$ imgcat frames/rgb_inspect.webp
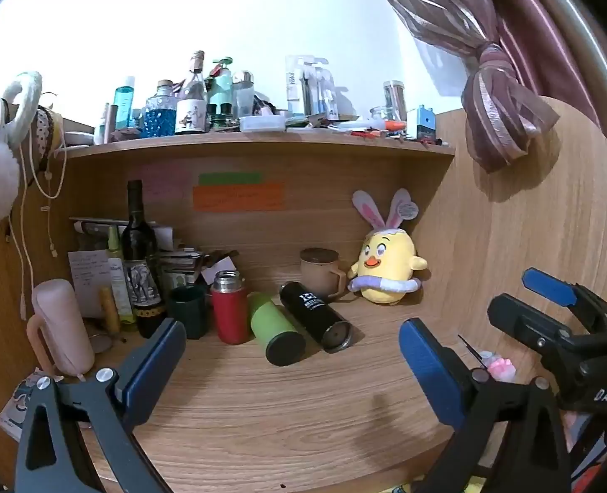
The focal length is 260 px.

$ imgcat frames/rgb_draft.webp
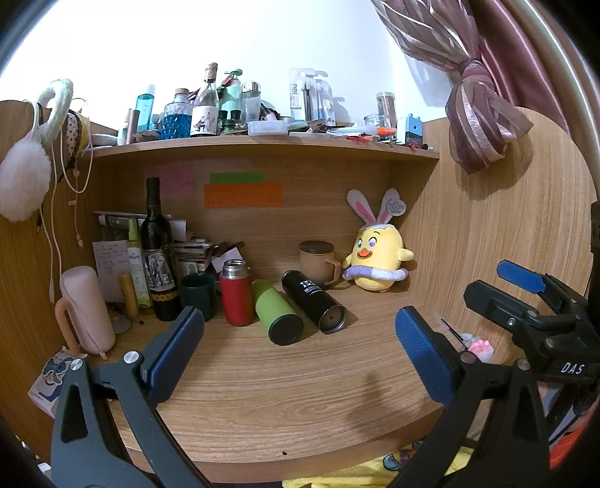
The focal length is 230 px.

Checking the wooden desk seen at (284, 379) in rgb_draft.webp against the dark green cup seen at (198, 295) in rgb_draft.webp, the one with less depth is the wooden desk.
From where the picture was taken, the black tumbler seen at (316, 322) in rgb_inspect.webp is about 425 millimeters away.
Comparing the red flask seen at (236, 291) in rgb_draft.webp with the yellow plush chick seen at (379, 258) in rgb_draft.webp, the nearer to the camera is the red flask.
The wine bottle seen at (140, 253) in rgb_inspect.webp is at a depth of 373 millimeters.
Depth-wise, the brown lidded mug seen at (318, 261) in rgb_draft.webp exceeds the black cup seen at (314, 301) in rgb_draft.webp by 129 millimeters.
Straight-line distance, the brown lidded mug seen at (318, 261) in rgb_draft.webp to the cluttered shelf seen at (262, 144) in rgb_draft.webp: 313 millimeters.
